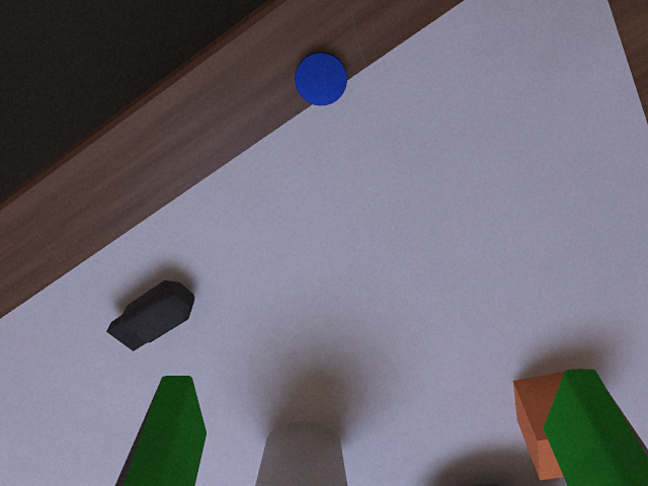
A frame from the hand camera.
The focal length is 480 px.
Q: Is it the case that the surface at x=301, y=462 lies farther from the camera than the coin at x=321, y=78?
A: Yes
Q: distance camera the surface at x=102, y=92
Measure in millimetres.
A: I'd say 968mm.
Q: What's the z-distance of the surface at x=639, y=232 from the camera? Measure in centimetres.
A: 21.3cm, roughly.
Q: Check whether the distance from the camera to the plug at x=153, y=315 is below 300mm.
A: Yes
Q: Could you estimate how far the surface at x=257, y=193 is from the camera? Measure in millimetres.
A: Close to 202mm.
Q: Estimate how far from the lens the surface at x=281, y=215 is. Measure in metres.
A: Maybe 0.208m.
